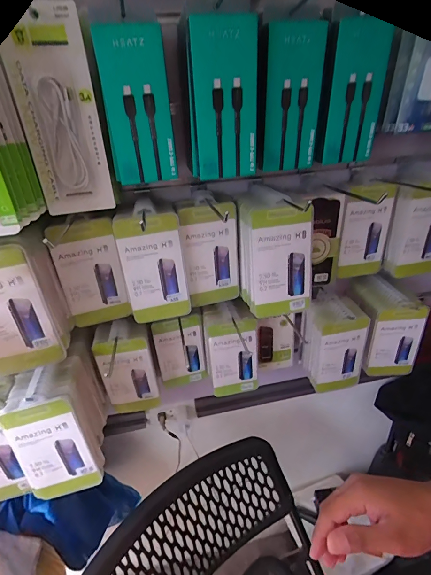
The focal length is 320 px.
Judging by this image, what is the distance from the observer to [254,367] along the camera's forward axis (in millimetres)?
617

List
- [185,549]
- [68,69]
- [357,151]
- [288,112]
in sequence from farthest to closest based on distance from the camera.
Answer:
[185,549]
[357,151]
[288,112]
[68,69]

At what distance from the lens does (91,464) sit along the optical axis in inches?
18.54

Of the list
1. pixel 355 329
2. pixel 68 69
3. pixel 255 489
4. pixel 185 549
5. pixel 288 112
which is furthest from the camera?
pixel 255 489

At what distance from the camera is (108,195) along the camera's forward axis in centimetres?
40.6

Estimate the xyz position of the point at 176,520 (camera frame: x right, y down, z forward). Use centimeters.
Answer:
(-7.5, 44.8, 61.3)

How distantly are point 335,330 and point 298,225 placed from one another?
0.218 meters

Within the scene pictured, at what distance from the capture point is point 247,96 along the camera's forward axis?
13.40 inches

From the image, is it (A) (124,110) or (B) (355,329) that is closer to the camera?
(A) (124,110)

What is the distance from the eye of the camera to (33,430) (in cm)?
42.8

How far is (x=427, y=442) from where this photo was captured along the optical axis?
81.9cm

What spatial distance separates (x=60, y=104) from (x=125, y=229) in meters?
0.154

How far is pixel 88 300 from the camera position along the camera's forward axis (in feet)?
1.606

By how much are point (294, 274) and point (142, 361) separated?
29.5 cm

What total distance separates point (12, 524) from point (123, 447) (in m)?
0.290

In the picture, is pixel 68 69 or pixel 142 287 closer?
pixel 68 69

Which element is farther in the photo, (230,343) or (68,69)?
(230,343)

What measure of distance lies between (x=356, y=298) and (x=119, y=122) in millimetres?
496

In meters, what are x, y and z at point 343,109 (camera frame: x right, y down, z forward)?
(0.155, -0.214, 0.384)

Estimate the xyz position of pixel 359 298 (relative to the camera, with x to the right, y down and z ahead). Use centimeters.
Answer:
(27.5, 2.0, 60.8)

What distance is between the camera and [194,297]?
1.710ft

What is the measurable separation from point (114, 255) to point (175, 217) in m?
0.111

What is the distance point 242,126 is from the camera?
14.13 inches
